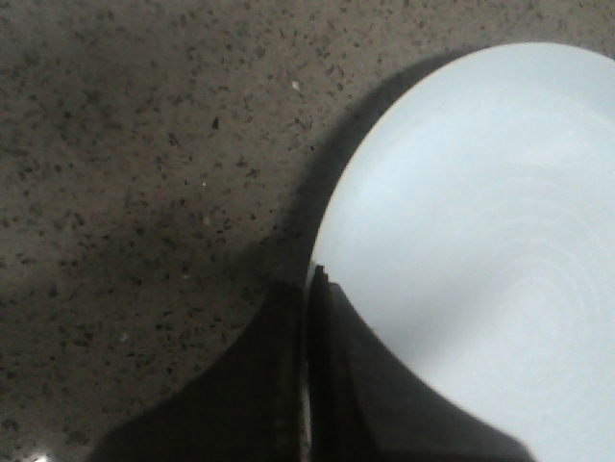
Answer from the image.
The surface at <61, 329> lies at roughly 12 cm from the camera.
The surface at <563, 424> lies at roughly 17 cm from the camera.
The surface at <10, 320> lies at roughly 12 cm from the camera.
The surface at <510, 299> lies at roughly 17 cm from the camera.
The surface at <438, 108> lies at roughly 16 cm from the camera.
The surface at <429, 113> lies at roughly 15 cm from the camera.
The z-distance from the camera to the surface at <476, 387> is 16 cm.
